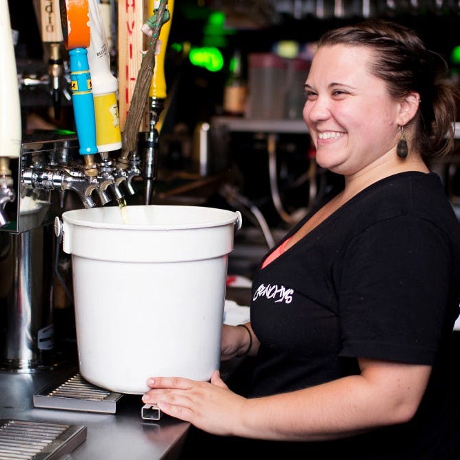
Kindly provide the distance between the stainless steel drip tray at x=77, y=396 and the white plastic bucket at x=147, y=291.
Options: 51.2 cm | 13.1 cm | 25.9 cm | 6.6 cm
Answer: 25.9 cm
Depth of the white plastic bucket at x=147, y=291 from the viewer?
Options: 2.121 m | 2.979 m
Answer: 2.121 m
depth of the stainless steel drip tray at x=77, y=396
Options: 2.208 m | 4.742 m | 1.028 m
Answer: 2.208 m
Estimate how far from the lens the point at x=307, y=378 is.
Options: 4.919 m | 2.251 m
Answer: 2.251 m
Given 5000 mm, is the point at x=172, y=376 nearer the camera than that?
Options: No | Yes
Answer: Yes
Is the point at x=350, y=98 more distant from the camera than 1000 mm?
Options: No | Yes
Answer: Yes
